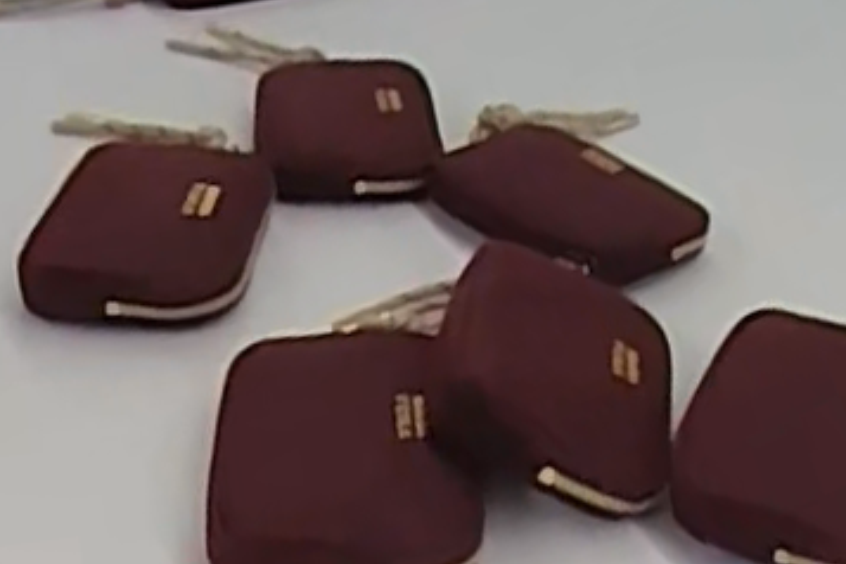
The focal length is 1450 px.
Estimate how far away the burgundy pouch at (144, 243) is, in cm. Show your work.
Opposite edges: (28, 232), (263, 232)
Actual size ≈ 9.2 cm
Apparent size = 263 - 28 = 235 px
Distance = focal length * actual size / apparent size = 1450 * 9.2 / 235 = 56.8 cm
